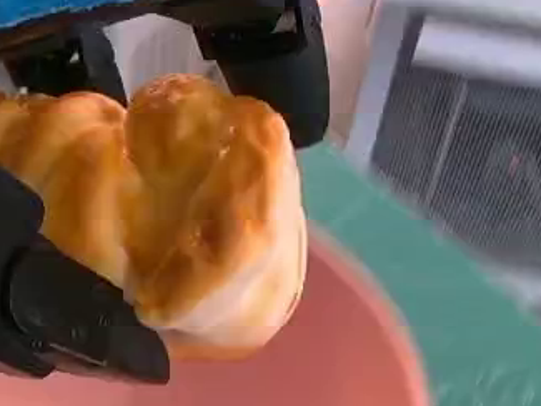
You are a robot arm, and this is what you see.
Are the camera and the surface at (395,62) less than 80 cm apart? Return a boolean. False
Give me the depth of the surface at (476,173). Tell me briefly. That's 127.5 cm.
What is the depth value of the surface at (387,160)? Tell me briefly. Roughly 127.4 cm from the viewpoint.
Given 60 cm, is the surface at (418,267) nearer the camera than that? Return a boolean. True
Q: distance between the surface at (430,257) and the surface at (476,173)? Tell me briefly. My estimate is 90.1 cm.
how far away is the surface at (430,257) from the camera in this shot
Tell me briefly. Roughly 42.6 cm from the viewpoint.
